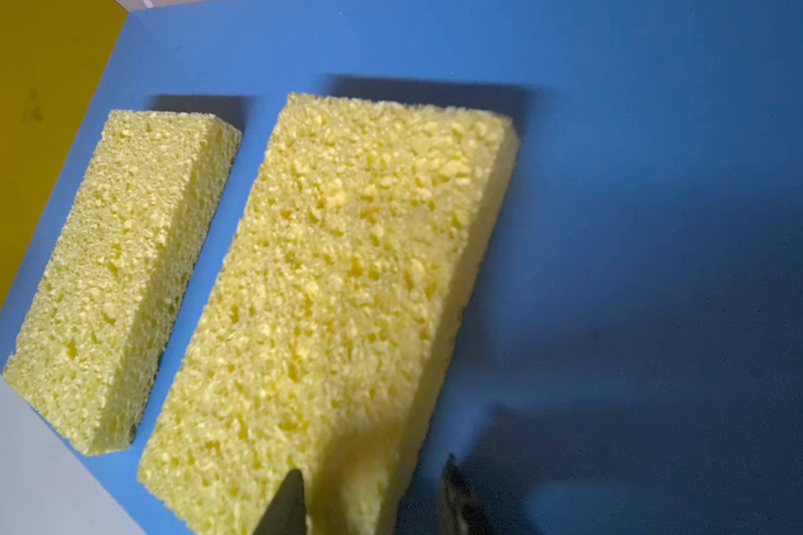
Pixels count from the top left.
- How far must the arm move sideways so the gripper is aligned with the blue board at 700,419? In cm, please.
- 6.3 centimeters right.
